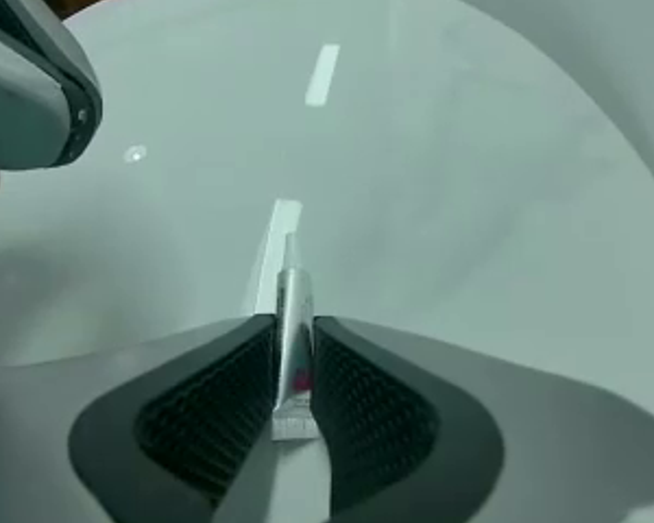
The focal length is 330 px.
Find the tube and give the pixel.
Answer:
(291, 288)

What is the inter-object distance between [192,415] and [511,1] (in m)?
0.563

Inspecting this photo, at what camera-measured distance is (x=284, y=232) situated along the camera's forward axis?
0.142 metres

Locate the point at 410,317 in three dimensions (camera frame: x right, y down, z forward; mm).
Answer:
(31, 21, 127)

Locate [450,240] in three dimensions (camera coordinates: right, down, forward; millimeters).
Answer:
(54, -7, 143)

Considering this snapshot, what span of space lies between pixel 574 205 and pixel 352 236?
0.397 feet

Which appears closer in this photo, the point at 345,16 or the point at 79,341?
the point at 79,341

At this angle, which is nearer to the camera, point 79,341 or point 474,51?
point 79,341

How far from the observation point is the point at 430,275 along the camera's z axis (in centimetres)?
13.5

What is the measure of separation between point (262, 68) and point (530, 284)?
210mm

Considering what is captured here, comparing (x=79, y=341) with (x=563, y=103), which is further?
(x=563, y=103)

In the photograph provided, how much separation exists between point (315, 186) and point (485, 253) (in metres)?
0.083

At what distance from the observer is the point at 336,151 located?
16.6cm

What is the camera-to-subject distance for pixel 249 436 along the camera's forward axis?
106 millimetres

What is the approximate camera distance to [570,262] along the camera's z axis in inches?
5.46

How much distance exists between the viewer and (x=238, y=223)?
143 mm

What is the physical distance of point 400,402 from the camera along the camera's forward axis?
7.8 cm

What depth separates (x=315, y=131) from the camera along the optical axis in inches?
6.81
